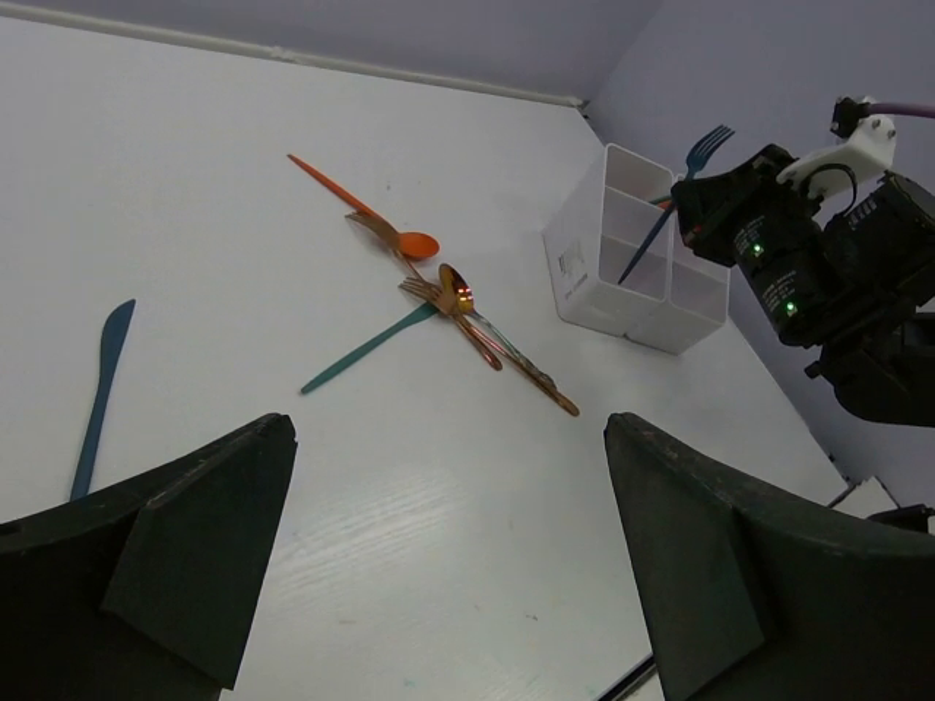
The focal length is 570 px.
whats the distance gripper tips -> the orange spoon at <417, 244>
I need it in inches. Leave out the unit.
Answer:
17.2
